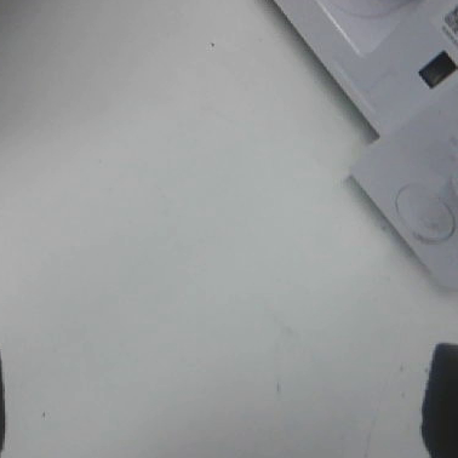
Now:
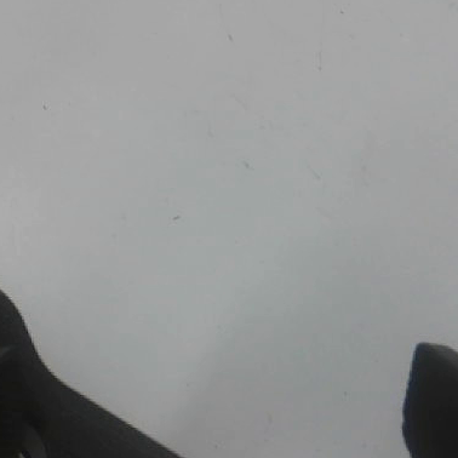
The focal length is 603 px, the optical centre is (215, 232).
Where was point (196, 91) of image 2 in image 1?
[224, 439]
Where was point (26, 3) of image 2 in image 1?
[73, 279]
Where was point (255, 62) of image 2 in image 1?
[298, 423]
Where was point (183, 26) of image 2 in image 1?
[233, 356]
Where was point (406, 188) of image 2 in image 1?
out of view
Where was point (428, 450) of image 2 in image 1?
on the gripper
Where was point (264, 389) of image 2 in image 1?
out of view
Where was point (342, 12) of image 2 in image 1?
[405, 394]
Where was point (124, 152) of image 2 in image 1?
out of view
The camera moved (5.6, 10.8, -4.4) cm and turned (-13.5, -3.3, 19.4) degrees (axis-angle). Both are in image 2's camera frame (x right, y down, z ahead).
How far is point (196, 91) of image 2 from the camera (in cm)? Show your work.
Match in image 1: (224, 439)
Lens distortion: small
Corrected for the turn = (224, 439) rotated by (13.5, 3.3, -19.4) degrees = (299, 273)
Parallax in y = 273 - 91 = 182 px
Pixels from centre = 273 - 232 = 41 px
Depth = (focal length * move down - pixels from centre * move ahead) / parallax = (603 * 10.8 - 41 * (-4.4)) / 182 = (6512.4 - (-180.4)) / 182 = 6692.8 / 182 = 36.8 cm
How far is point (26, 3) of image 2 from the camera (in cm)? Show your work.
Match in image 1: (73, 279)
Lens distortion: small
Corrected for the turn = (73, 279) rotated by (13.5, 3.3, -19.4) degrees = (108, 178)
Parallax in y = 178 - 3 = 175 px
Pixels from centre = 178 - 232 = -54 px
Depth = (focal length * move down - pixels from centre * move ahead) / parallax = (603 * 10.8 - (-54) * (-4.4)) / 175 = (6512.4 - 237.6) / 175 = 6274.8 / 175 = 35.9 cm
